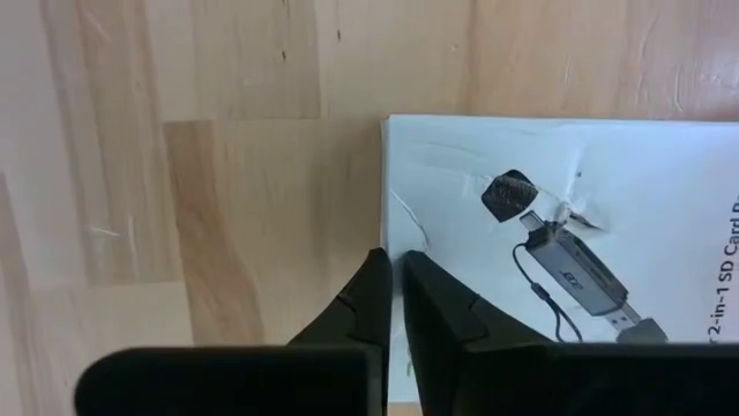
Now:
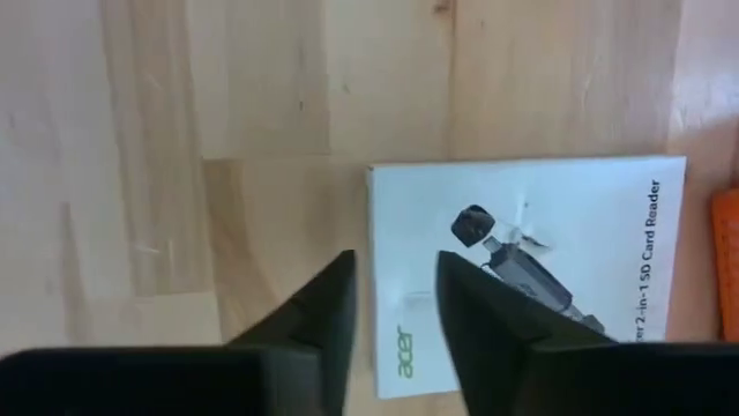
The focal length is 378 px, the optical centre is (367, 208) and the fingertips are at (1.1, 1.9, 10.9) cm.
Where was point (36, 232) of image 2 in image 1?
out of view
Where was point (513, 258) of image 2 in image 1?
[556, 240]
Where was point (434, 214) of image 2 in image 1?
[462, 178]
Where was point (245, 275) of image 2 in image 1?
[219, 263]
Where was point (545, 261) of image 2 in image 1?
[596, 247]
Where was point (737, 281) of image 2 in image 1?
out of view
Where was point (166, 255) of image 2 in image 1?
[126, 239]
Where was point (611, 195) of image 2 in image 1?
[689, 169]
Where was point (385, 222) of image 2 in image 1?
[400, 185]
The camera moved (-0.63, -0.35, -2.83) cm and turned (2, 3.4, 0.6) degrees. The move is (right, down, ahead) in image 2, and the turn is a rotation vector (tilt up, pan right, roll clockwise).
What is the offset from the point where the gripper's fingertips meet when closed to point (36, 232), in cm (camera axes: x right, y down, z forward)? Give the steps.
In image 1: out of view, so can't triangulate
Depth by eye ≈ 12.7 cm
Right of the camera ≈ -11.3 cm
Down from the camera ≈ 0.8 cm
Offset = (right, down, depth) - fingertips = (-11.3, 0.8, 12.7) - (1.1, 1.9, 10.9) = (-12.4, -1.1, 1.8) cm
Is that point where the fingertips would close? no
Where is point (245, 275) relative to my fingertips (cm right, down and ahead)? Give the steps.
In image 1: (219, 263)
Lens distortion: small
Corrected for the turn = (219, 263) rotated by (-2, -3.4, -0.6) degrees = (192, 280)
Shift in x = 192 - 245 = -53 px
Pixels from centre = 192 - 367 = -175 px
Depth = (focal length × move right - pixels from centre × move ahead) / shift = (378 × (-0.63) - (-175) × (-2.83)) / (-53) = (-238.14 - 495.25) / (-53) = -733.39 / (-53) = 13.8 cm
Right of the camera = (x - centre x) × depth / focal length = (245 - 367) × 13.8 / 378 = -4.5 cm
Down from the camera = (y - centre y) × depth / focal length = (275 - 208) × 13.8 / 378 = 2.4 cm
Offset = (right, down, depth) - fingertips = (-4.5, 2.4, 13.8) - (1.1, 1.9, 10.9) = (-5.6, 0.5, 2.9) cm
Is that point where the fingertips would close? no
